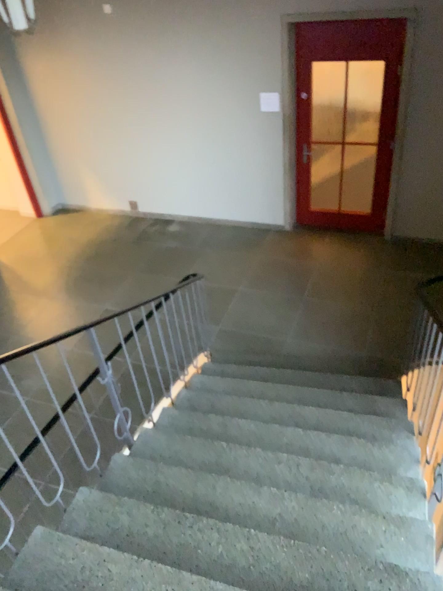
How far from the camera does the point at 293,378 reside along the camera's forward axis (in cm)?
402

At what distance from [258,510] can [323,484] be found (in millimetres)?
427

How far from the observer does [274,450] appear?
9.43 ft

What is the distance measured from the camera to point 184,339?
4.16m

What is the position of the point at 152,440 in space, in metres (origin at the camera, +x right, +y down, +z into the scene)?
(-0.40, 0.90, 2.94)

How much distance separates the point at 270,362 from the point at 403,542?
231 centimetres

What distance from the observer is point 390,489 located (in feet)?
8.29

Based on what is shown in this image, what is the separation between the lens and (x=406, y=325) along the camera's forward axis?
449cm

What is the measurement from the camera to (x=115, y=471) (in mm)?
2604

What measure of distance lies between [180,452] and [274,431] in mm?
635

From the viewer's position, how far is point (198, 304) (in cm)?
436

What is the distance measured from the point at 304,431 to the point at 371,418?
0.50 m

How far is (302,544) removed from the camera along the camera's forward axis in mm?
2098

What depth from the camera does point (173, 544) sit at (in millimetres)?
2086

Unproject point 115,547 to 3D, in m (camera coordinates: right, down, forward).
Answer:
(-0.45, 1.11, 2.13)

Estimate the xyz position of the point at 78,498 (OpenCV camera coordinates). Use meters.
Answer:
(-0.66, 0.97, 2.28)

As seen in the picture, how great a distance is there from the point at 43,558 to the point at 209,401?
5.73 feet
